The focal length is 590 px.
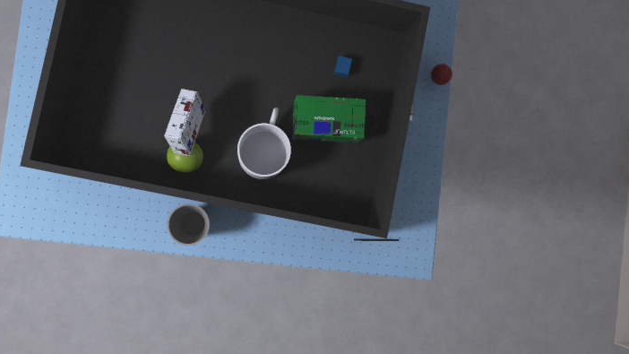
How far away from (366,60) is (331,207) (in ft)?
0.933

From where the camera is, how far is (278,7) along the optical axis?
1106 millimetres

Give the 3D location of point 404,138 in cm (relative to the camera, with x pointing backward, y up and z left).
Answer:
(-99.7, 6.5, -15.1)

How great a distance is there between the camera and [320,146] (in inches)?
43.29

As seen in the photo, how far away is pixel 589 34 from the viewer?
2.160 m

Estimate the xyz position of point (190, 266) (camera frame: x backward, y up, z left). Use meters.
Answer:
(-1.962, -0.298, 0.413)

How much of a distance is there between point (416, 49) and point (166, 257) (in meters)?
1.253

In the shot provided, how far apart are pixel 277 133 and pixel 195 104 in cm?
15.4

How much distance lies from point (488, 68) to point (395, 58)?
1.103 meters

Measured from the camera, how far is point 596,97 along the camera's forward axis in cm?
215.0

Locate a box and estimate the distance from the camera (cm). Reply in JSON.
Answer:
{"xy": [329, 118], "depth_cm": 102.9}

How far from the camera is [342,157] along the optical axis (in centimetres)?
110.3

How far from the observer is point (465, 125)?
2091 millimetres

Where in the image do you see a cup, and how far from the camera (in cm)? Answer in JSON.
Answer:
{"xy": [188, 224], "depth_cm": 106.5}

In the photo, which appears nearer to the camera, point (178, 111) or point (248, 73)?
point (178, 111)

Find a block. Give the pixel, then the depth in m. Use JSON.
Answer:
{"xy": [342, 66], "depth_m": 1.090}

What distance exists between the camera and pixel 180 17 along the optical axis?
3.560ft

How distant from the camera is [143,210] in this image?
106.1 cm
